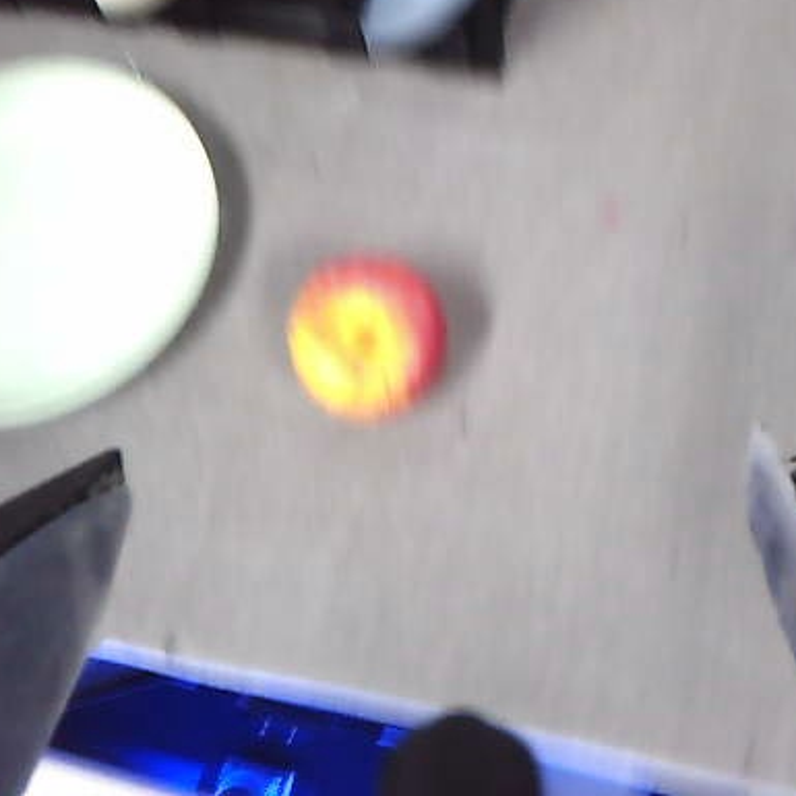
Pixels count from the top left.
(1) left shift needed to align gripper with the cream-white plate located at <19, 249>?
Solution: Yes
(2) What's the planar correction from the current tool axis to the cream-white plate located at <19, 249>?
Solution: Left: 8.7 in, down: 3.2 in.
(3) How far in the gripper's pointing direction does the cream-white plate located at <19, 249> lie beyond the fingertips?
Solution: Roughly 13.8 in.
